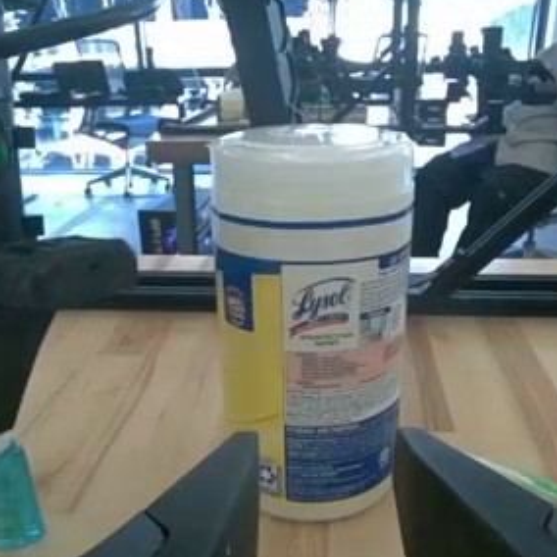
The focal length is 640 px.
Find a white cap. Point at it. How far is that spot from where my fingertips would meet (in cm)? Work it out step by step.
Where the fingertips would meet: pixel (333, 444), depth ≈ 11.0 cm
White cap: pixel (312, 171), depth ≈ 29.2 cm
Ahead = object depth − fingertip depth = 29.2 − 11.0 = 18.2 cm
Right of the fingertips ≈ 0.7 cm
Down from the fingertips ≈ -9.3 cm
Distance = √(ahead² + right² + down²) = √(18.2² + 0.7² + (-9.3)²) = 20.5 cm
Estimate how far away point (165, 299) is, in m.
0.684
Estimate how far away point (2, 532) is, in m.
0.354
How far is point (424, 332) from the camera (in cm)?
61.3
